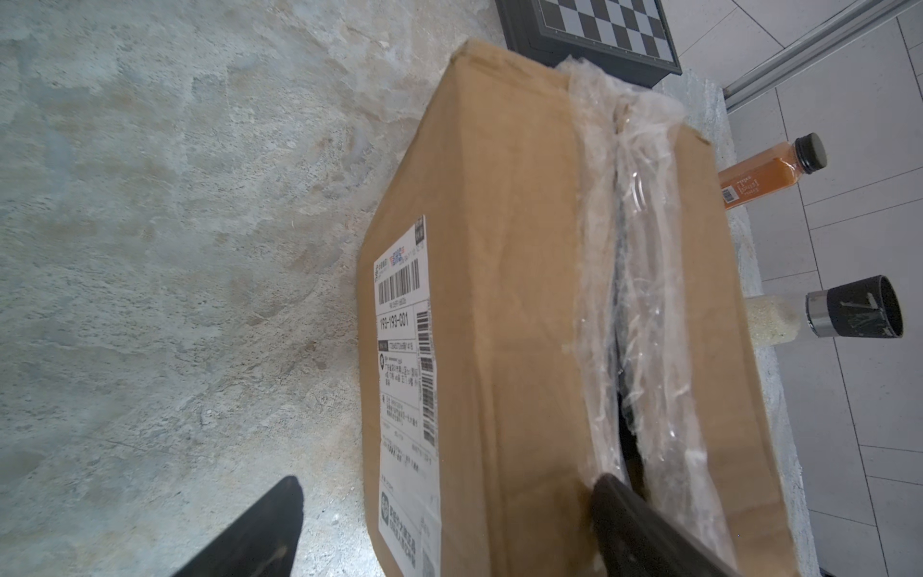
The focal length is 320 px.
Q: How should the jaws travel relative to themselves to get to the small brown cardboard express box at (479, 449)?
A: 0.8 centimetres right, then 2.7 centimetres up, then 0.9 centimetres back
